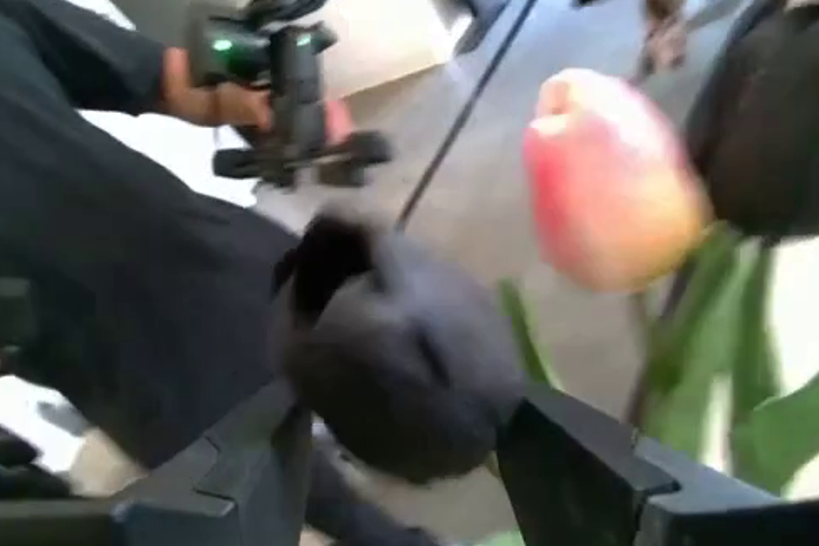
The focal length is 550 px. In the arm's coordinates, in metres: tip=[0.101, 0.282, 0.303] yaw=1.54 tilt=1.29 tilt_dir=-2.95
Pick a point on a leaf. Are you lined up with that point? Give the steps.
Leaf: pixel (796, 424)
Spot straight below the gripper: (414, 388)
Offset right in the picture ≈ 0.065 m
Offset up in the picture ≈ 0.022 m (measured parallel to the ground, though from here the point appears below the landing spot)
Picture right, in the arm's axes = (cos(yaw), sin(yaw)) = (cos(1.54), sin(1.54)) = (0.031, 1.000)
Picture up, in the arm's axes = (-sin(yaw), cos(yaw)) = (-1.000, 0.031)
Move = offset right × picture right + offset up × picture up = 0.065 × (0.031, 1.000) + 0.022 × (-1.000, 0.031) = (-0.020, 0.066) m
Goal = tip + move = (0.101, 0.282) + (-0.020, 0.066) = (0.081, 0.348) m
Length of the move = √((-0.020)² + 0.066²) = 0.069 m
Lined up (within 0.02 m)? 0.069 ≥ 0.02, so no
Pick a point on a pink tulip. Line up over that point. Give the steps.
Pink tulip: pixel (621, 204)
Spot straight below the gripper: (414, 388)
Offset right in the picture ≈ 0.051 m
Offset up in the picture ≈ 0.034 m
Picture right, in the arm's axes = (cos(yaw), sin(yaw)) = (cos(1.54), sin(1.54)) = (0.031, 1.000)
Picture up, in the arm's axes = (-sin(yaw), cos(yaw)) = (-1.000, 0.031)
Move = offset right × picture right + offset up × picture up = 0.051 × (0.031, 1.000) + 0.034 × (-1.000, 0.031) = (-0.032, 0.052) m
Goal = tip + move = (0.101, 0.282) + (-0.032, 0.052) = (0.069, 0.334) m
Length of the move = √((-0.032)² + 0.052²) = 0.061 m
Lined up before the move (within 0.02 m)? 0.061 ≥ 0.02, so no
